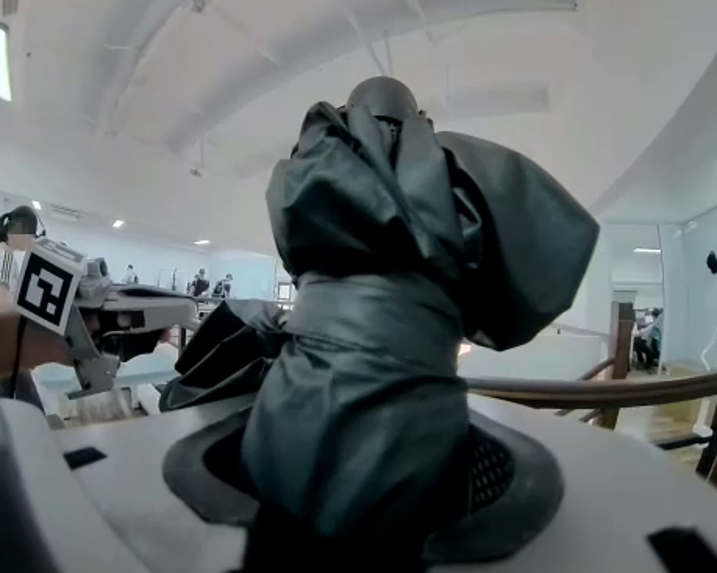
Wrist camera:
Query: Along the viewing direction, how far away is the point at (289, 67)? [metres] Digits only.
Result: 1.73
Query: Quick one: the point at (553, 113) nearer the lens than the point at (563, 397)? Answer yes or no.
Result: no
Query: The point at (505, 100) closer than 0.8 m to the lens? Answer yes or no.
Result: no
Query: Work out how far the point at (538, 102) is from the camera's viewpoint. [metres] Digits only.
Result: 1.84
Query: Give the depth of the point at (489, 81) relative to the camera. [metres] Digits only.
Result: 1.80
Query: Check: the point at (485, 80) nearer than 0.7 m to camera? Answer yes or no.
Result: no
